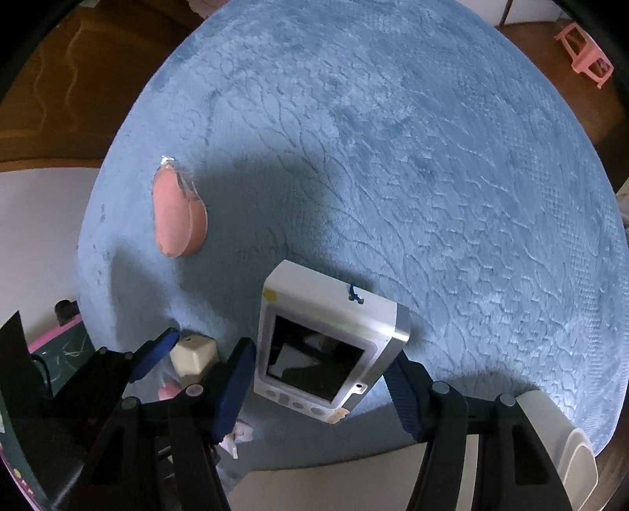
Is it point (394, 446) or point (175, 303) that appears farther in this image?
point (175, 303)

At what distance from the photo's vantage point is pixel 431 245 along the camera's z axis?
0.114 meters

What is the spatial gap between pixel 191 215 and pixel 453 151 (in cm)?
16.3

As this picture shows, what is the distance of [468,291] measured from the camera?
11.1 cm

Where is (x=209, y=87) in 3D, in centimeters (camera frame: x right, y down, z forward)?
(-8.8, -15.4, 13.6)

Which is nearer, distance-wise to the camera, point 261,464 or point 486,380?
point 486,380

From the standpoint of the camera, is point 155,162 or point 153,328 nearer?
point 155,162

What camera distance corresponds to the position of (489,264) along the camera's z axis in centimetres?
10.5

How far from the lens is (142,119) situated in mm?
167

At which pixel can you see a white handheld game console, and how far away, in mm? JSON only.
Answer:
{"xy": [330, 315], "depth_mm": 85}

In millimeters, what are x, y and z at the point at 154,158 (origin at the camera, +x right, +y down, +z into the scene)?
(-151, -110, 166)

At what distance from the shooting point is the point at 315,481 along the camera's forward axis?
0.145 m

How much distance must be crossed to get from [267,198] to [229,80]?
0.358ft

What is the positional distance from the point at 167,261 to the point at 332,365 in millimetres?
166

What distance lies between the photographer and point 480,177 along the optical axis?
0.320 feet

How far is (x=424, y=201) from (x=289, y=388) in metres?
0.115

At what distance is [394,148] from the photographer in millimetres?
110

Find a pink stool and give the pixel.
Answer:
(586, 59)

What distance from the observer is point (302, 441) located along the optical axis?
0.551ft
